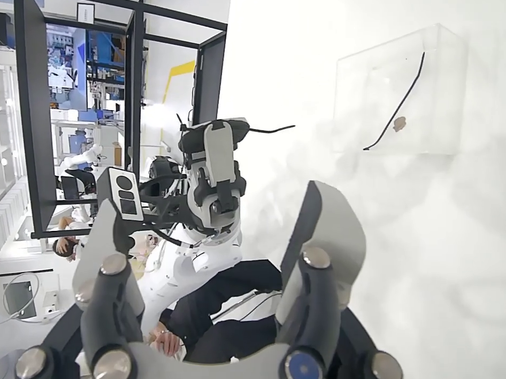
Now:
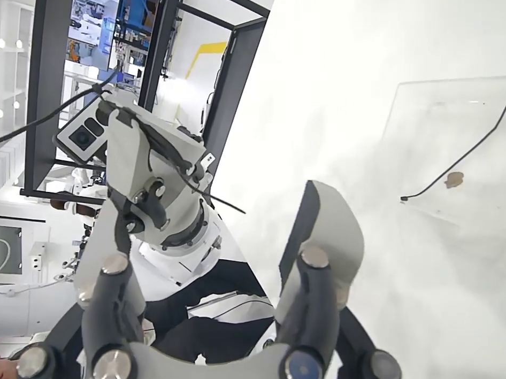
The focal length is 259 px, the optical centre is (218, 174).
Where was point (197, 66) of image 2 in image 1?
[171, 88]
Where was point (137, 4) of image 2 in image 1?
[103, 43]
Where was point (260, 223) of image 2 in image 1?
[258, 209]
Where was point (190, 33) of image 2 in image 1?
[159, 59]
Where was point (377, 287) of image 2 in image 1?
[364, 228]
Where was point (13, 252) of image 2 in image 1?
[26, 307]
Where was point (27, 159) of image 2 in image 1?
[32, 204]
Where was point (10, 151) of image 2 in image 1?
[6, 208]
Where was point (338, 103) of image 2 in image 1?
[299, 88]
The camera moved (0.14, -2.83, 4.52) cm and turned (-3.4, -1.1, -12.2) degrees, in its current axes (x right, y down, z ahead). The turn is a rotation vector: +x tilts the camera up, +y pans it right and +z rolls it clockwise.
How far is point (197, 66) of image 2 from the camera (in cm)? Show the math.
Match in image 1: (171, 88)
Lens distortion: small
Corrected for the turn = (171, 88) rotated by (3.4, 1.1, 12.2) degrees = (196, 63)
Parallax in y = 63 − 66 = -3 px, too small to triangulate
Estimated depth ≈ 263.2 cm
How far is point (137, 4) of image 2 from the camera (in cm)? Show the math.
Match in image 1: (103, 43)
Lens distortion: too large to triangulate
Estimated depth ≈ 290.0 cm
